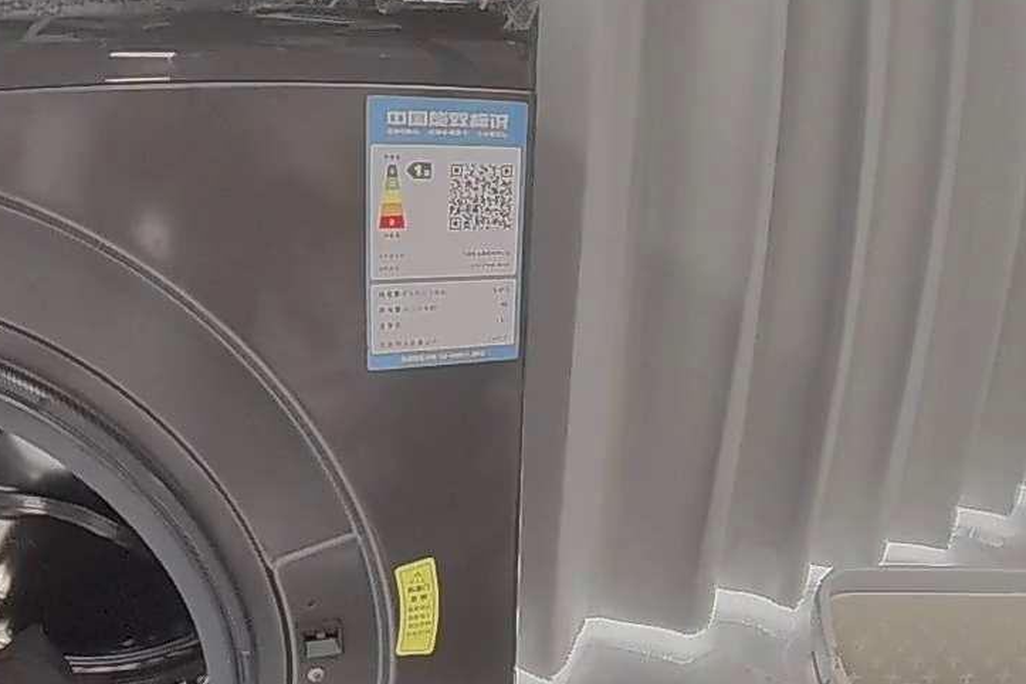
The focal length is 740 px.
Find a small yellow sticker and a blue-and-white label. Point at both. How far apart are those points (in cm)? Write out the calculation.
Small yellow sticker: at (417, 583), depth ≈ 33.6 cm
Blue-and-white label: at (446, 159), depth ≈ 28.8 cm
Gap across the image ≈ 18.8 cm
Depth gap = 33.6 - 28.8 = 4.8 cm
Total distance = √(gap across the image² + depth gap²) = √(18.8² + 4.8²) = 19.4 cm
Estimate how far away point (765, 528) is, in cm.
106.4
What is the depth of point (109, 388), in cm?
27.3
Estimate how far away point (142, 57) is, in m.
0.235
